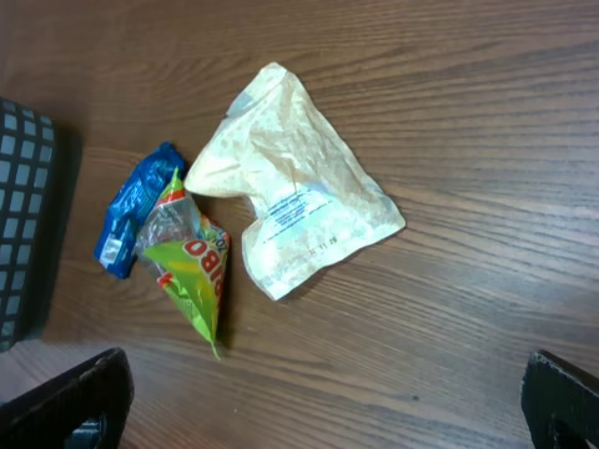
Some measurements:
Question: Left of the end effector or right of it, where's the snack bag at (182, 243)?
Answer: Going by the photo, left.

Question: Do you need to move left to be aligned with the blue packet?
Answer: Yes

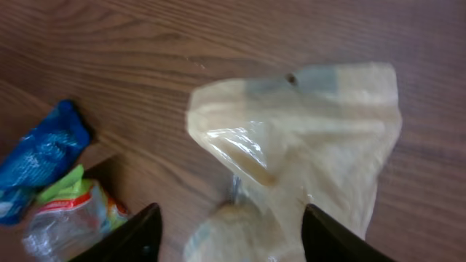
Question: Left of the end effector or right of it, where's the snack bag at (80, 214)?
Answer: Going by the photo, left.

Question: Do you need to move left to be aligned with the blue packet?
Answer: Yes

